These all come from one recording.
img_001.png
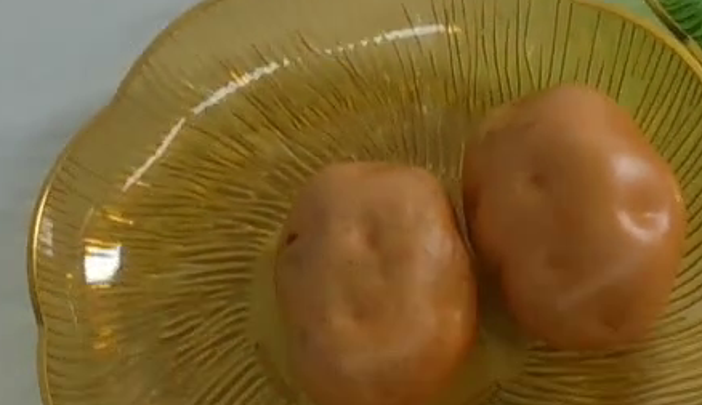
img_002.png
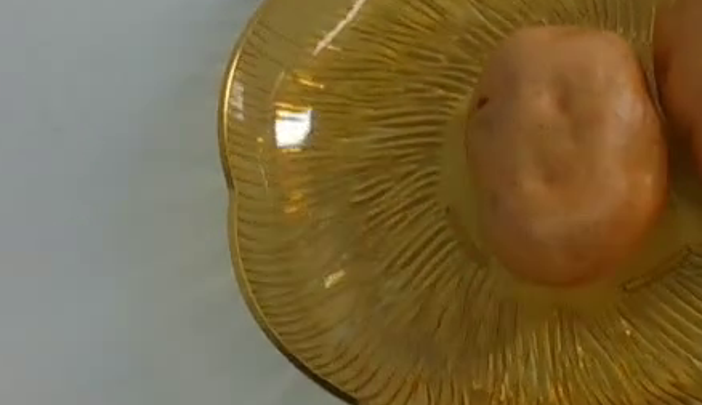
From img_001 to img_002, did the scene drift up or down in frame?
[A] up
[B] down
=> A
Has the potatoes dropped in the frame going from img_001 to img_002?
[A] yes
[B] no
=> B
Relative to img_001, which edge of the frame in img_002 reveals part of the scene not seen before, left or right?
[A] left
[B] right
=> A
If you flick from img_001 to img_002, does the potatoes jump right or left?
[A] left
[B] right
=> B
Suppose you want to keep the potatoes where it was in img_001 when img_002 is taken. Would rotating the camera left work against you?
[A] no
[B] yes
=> B
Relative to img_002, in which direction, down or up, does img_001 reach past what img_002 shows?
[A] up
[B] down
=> A
